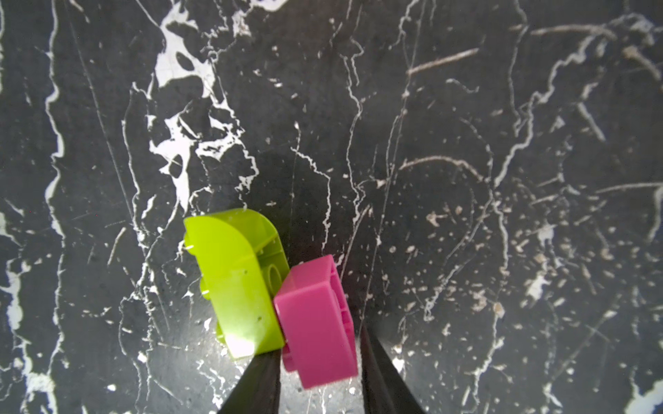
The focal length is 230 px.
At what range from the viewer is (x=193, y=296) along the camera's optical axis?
0.113 metres

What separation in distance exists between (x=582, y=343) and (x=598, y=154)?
3.05 inches

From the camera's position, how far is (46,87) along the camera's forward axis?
4.29 inches

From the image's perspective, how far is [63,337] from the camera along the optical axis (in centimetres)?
11.9

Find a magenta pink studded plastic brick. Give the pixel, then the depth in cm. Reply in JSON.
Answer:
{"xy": [311, 308], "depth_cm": 7.0}

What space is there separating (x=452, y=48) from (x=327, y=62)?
53mm

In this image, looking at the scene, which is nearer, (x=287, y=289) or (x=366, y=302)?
(x=287, y=289)

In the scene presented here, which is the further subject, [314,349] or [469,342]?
[469,342]

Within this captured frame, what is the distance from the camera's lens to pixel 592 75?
0.311 ft

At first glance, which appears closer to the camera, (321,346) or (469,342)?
(321,346)

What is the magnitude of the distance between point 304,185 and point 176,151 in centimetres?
6.1

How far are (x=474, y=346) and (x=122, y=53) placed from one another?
0.204m

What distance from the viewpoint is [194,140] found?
10.7 centimetres

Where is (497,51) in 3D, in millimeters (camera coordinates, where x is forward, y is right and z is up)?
(96, 73, 61)

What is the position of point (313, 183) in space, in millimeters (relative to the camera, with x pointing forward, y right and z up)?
(105, -4, 11)

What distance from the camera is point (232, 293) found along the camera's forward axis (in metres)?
0.070

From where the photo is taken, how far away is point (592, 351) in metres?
0.103

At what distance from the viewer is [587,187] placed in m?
0.098
